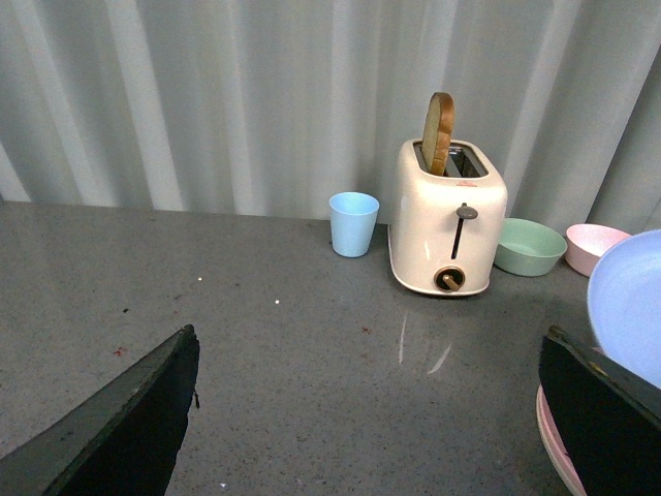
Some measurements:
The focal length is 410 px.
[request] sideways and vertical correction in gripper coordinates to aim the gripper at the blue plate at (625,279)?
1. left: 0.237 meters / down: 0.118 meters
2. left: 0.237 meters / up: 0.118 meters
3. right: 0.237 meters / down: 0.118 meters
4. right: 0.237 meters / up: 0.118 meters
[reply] 3
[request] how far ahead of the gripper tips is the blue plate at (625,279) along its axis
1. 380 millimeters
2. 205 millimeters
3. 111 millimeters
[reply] 2
